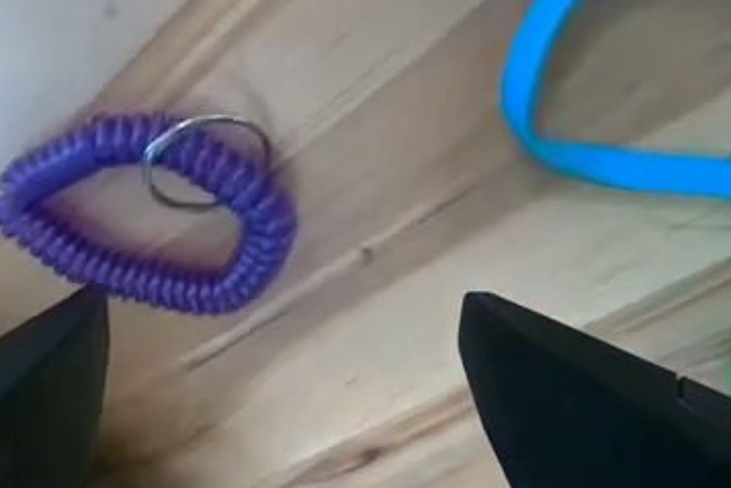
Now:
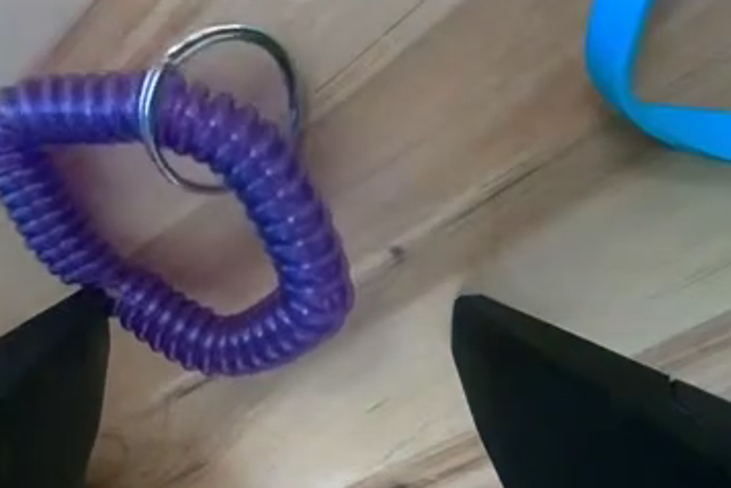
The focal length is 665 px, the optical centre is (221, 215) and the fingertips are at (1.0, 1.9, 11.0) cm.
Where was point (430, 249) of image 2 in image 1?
[392, 250]
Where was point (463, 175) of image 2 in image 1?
[415, 193]
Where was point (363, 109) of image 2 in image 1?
[336, 142]
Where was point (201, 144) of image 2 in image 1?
[197, 167]
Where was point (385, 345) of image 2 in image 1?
[358, 329]
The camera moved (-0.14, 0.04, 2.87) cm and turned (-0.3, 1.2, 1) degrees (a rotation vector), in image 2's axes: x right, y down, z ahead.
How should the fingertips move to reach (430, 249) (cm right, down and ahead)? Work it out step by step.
In image 1: (392, 250)
Lens distortion: small
Without the rotation = (392, 250) rotated by (0.3, -1.2, -1) degrees = (378, 243)
Shift in x = 378 − 430 = -52 px
Pixels from centre = 378 − 221 = 157 px
Depth = (focal length × move right − pixels from centre × move ahead) ÷ shift = (665 × (-0.14) − 157 × 2.87) ÷ (-52) = (-93.1 − 450.59) ÷ (-52) = -543.69 ÷ (-52) = 10.5 cm
Right of the camera = (x − centre x) × depth ÷ focal length = (430 − 221) × 10.5 ÷ 665 = 3.3 cm
Down from the camera = (y − centre y) × depth ÷ focal length = (249 − 215) × 10.5 ÷ 665 = 0.5 cm
From the fingertips = (right, down, depth) − fingertips = (3.3, 0.5, 10.5) − (1.0, 1.9, 11.0) = (2.3, -1.4, -0.5) cm
Would the fingertips close on that exact spot? maybe
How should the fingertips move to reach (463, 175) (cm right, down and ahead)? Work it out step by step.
In image 1: (415, 193)
Lens distortion: small
Without the rotation = (415, 193) rotated by (0.3, -1.2, -1) degrees = (400, 186)
Shift in x = 400 − 463 = -63 px
Pixels from centre = 400 − 221 = 179 px
Depth = (focal length × move right − pixels from centre × move ahead) ÷ shift = (665 × (-0.14) − 179 × 2.87) ÷ (-63) = (-93.1 − 513.73) ÷ (-63) = -606.83 ÷ (-63) = 9.6 cm
Right of the camera = (x − centre x) × depth ÷ focal length = (463 − 221) × 9.6 ÷ 665 = 3.5 cm
Down from the camera = (y − centre y) × depth ÷ focal length = (175 − 215) × 9.6 ÷ 665 = -0.6 cm
From the fingertips = (right, down, depth) − fingertips = (3.5, -0.6, 9.6) − (1.0, 1.9, 11.0) = (2.5, -2.5, -1.4) cm
Would the fingertips close on that exact spot? no
